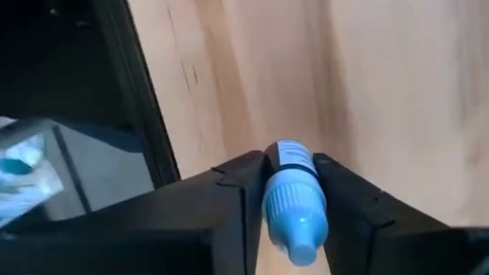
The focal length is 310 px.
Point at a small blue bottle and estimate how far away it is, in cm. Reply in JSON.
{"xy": [295, 197], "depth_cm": 7.6}
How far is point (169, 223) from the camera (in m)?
0.054
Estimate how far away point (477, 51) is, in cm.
9.4
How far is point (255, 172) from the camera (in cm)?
8.7
